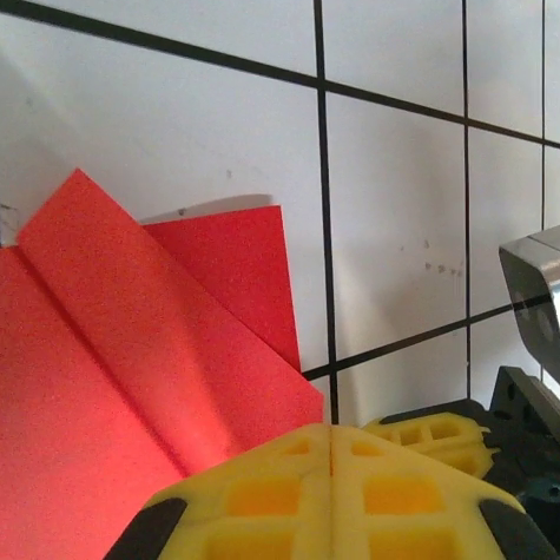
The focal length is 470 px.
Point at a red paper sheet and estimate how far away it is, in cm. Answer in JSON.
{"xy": [217, 394], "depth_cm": 13.6}
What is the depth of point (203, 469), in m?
0.133
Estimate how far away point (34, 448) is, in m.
0.104
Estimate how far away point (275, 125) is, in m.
0.147
